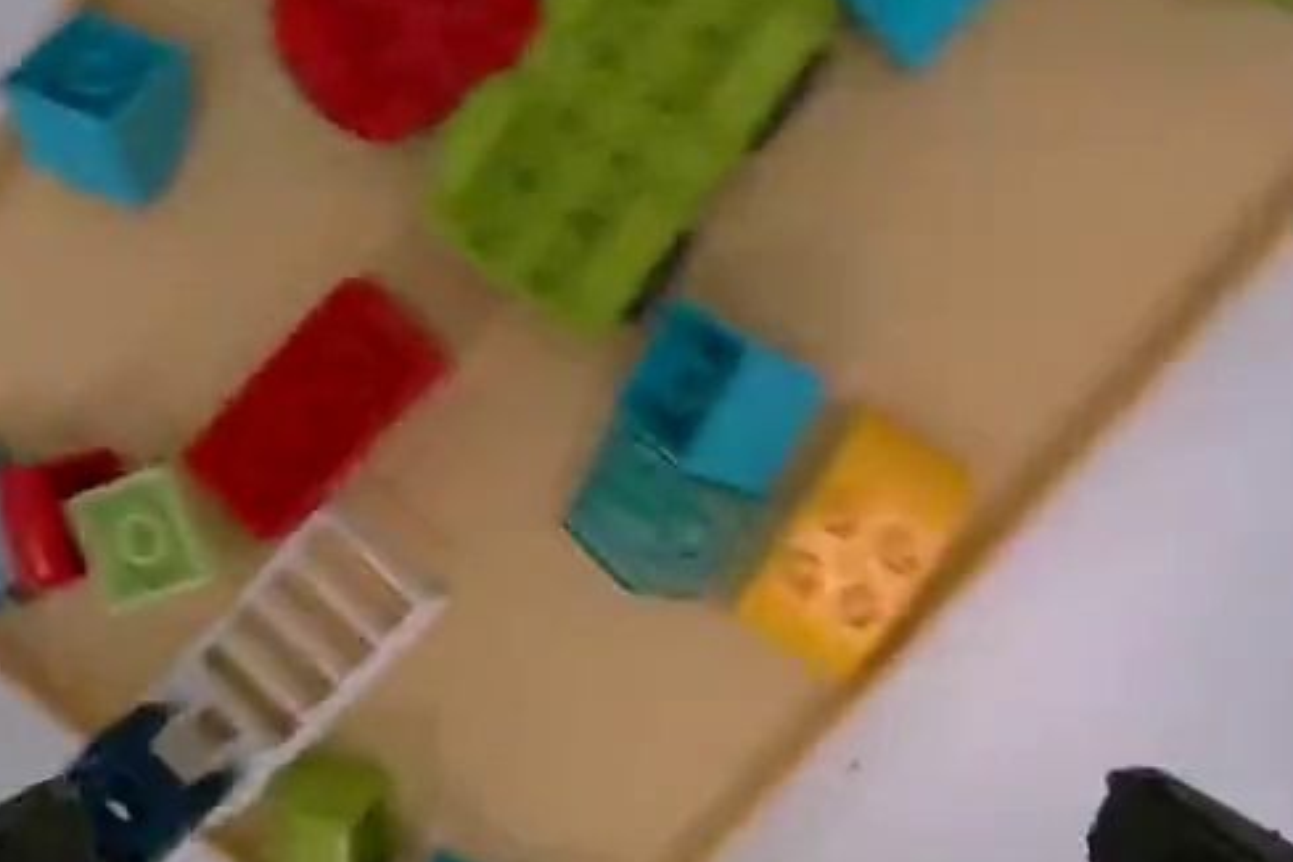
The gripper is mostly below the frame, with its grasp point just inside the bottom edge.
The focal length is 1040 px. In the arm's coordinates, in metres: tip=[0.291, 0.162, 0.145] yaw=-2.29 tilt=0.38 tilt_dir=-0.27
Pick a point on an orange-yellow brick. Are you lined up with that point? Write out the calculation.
Orange-yellow brick: at (855, 546)
Spot straight below the gripper: (711, 521)
Offset right in the image ~ 0.034 m
Offset up in the image ~ -0.004 m
Image right, in the arm's axes = (cos(yaw), sin(yaw)) = (cos(-2.29), sin(-2.29)) = (-0.659, -0.752)
Image up, in the arm's axes = (-sin(yaw), cos(yaw)) = (0.752, -0.659)
Move = offset right * image right + offset up * image up = 0.034 * (-0.659, -0.752) + (-0.004) * (0.752, -0.659) = (-0.025, -0.023) m
Goal = tip + move = (0.291, 0.162) + (-0.025, -0.023) = (0.266, 0.139) m
Distance to move = sqrt((-0.025)**2 + (-0.023)**2) = 0.034 m
Lined up (within 0.02 m)? 0.034 >= 0.02, so no
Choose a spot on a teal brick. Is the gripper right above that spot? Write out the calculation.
Teal brick: at (699, 432)
Spot straight below the gripper: (711, 521)
Offset right in the image ~ -0.002 m
Offset up in the image ~ 0.024 m
Image right, in the arm's axes = (cos(yaw), sin(yaw)) = (cos(-2.29), sin(-2.29)) = (-0.659, -0.752)
Image up, in the arm's axes = (-sin(yaw), cos(yaw)) = (0.752, -0.659)
Move = offset right * image right + offset up * image up = -0.002 * (-0.659, -0.752) + 0.024 * (0.752, -0.659) = (0.019, -0.014) m
Goal = tip + move = (0.291, 0.162) + (0.019, -0.014) = (0.310, 0.148) m
Distance to move = sqrt(0.019**2 + (-0.014)**2) = 0.024 m
Lined up (within 0.02 m)? 0.024 >= 0.02, so no
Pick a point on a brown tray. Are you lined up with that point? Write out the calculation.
Brown tray: at (543, 712)
Spot straight below the gripper: (711, 521)
Offset right in the image ~ -0.047 m
Offset up in the image ~ -0.059 m
Image right, in the arm's axes = (cos(yaw), sin(yaw)) = (cos(-2.29), sin(-2.29)) = (-0.659, -0.752)
Image up, in the arm's axes = (-sin(yaw), cos(yaw)) = (0.752, -0.659)
Move = offset right * image right + offset up * image up = -0.047 * (-0.659, -0.752) + (-0.059) * (0.752, -0.659) = (-0.013, 0.074) m
Goal = tip + move = (0.291, 0.162) + (-0.013, 0.074) = (0.278, 0.236) m
Distance to move = sqrt((-0.013)**2 + 0.074**2) = 0.075 m
Lined up (within 0.02 m)? 0.075 >= 0.02, so no
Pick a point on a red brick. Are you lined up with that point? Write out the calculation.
Red brick: at (313, 405)
Spot straight below the gripper: (711, 521)
Offset right in the image ~ -0.098 m
Offset up in the image ~ 0.028 m
Image right, in the arm's axes = (cos(yaw), sin(yaw)) = (cos(-2.29), sin(-2.29)) = (-0.659, -0.752)
Image up, in the arm's axes = (-sin(yaw), cos(yaw)) = (0.752, -0.659)
Move = offset right * image right + offset up * image up = -0.098 * (-0.659, -0.752) + 0.028 * (0.752, -0.659) = (0.086, 0.055) m
Goal = tip + move = (0.291, 0.162) + (0.086, 0.055) = (0.377, 0.217) m
Distance to move = sqrt(0.086**2 + 0.055**2) = 0.102 m
Lined up (within 0.02 m)? 0.102 >= 0.02, so no
